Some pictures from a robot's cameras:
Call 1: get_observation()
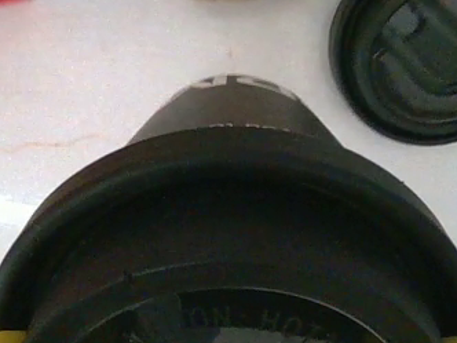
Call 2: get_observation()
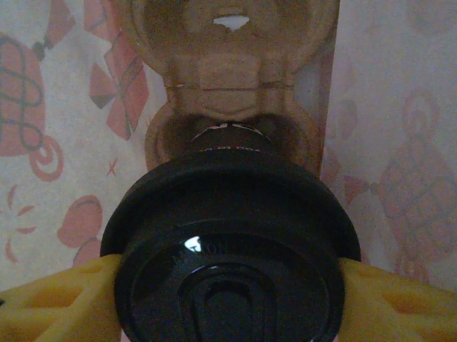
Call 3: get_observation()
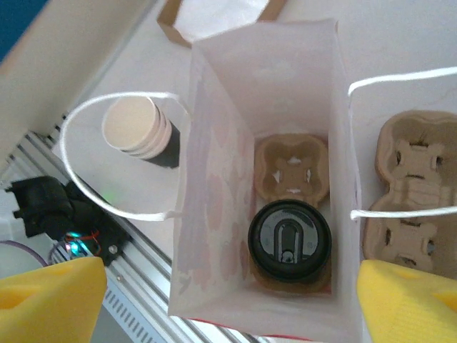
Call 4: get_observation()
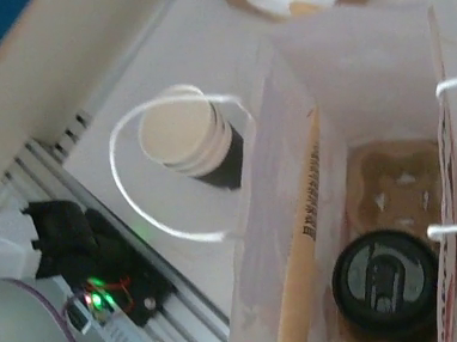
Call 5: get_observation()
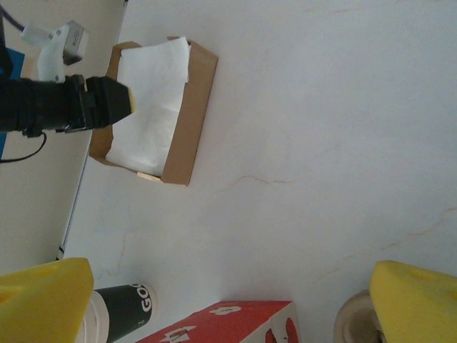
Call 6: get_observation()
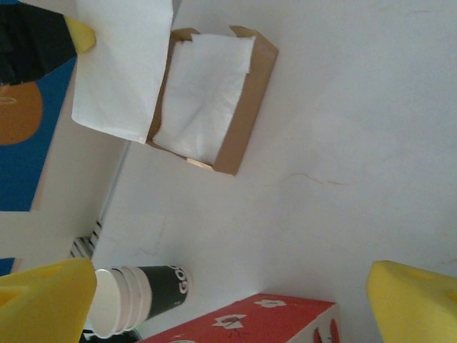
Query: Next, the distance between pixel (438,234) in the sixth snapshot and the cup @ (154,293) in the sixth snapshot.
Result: 355 mm.
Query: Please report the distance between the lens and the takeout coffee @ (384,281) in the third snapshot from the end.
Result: 351 mm.
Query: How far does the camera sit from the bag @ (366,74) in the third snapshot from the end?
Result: 363 mm.
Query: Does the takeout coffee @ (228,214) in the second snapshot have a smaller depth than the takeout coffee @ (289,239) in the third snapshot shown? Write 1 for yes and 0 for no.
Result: 1
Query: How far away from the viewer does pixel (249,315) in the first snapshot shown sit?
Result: 73 mm.
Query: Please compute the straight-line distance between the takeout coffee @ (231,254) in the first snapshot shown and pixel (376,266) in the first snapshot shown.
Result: 21 mm.
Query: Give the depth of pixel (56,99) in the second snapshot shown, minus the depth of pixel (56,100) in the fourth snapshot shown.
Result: -744 mm.
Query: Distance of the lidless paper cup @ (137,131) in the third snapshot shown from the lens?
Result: 380 mm.
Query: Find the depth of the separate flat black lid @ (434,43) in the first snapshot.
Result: 227 mm.
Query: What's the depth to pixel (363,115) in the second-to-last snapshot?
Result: 301 mm.
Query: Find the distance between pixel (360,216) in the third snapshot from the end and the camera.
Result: 471 mm.
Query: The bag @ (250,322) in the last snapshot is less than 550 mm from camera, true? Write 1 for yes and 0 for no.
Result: 1
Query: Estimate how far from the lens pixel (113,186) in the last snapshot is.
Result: 707 mm.
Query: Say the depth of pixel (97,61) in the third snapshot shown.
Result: 692 mm.
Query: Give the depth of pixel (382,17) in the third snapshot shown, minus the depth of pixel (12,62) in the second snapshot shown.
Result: 388 mm.
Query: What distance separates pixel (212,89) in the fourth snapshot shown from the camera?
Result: 683 mm.
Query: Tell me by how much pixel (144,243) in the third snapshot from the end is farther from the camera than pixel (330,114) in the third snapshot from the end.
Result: 216 mm.
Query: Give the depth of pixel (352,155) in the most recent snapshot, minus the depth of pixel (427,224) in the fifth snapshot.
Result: 77 mm.
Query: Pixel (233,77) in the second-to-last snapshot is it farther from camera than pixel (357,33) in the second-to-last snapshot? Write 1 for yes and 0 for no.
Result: 1
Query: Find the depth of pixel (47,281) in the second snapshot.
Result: 73 mm.
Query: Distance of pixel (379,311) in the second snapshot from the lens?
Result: 64 mm.
